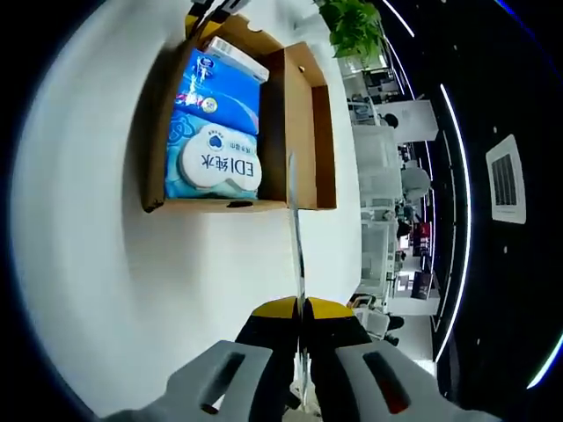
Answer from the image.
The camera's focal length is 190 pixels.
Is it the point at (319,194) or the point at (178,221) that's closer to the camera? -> The point at (178,221).
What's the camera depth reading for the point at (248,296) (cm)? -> 28.4cm.
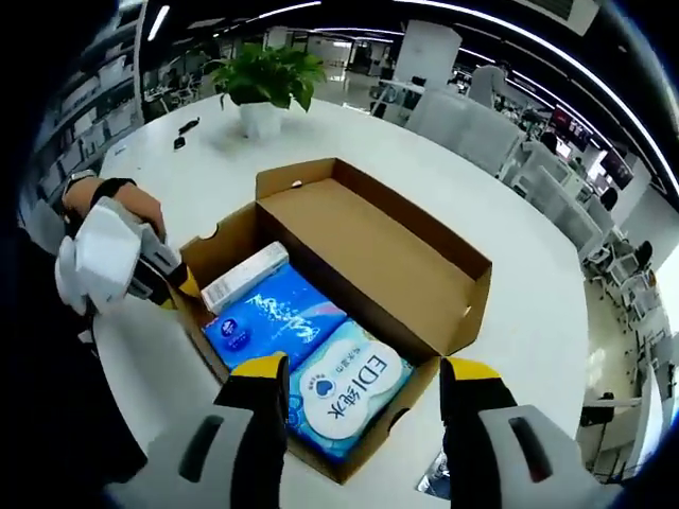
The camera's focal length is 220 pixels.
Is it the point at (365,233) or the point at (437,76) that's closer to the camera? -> The point at (365,233).
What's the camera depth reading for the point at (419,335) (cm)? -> 20.0cm.
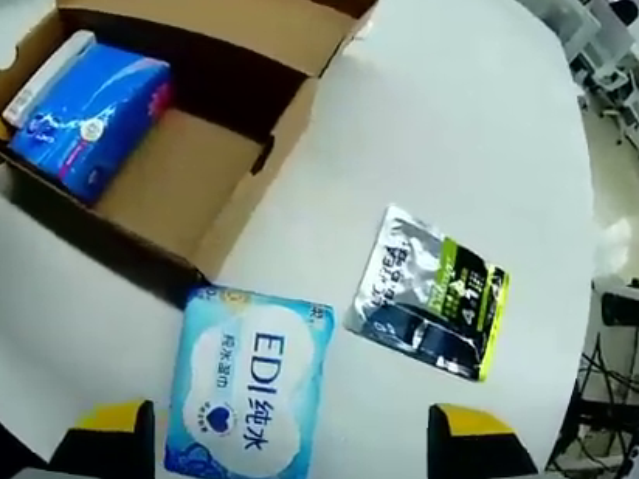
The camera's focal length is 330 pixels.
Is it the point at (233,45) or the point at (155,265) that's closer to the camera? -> The point at (233,45).
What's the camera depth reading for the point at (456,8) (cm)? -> 45.9cm.
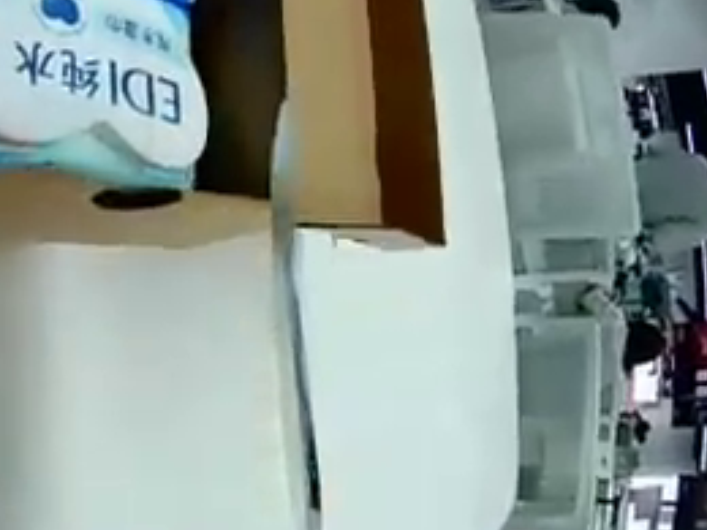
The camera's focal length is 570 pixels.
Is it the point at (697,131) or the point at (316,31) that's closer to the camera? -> The point at (316,31).
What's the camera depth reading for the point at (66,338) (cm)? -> 22.0cm.
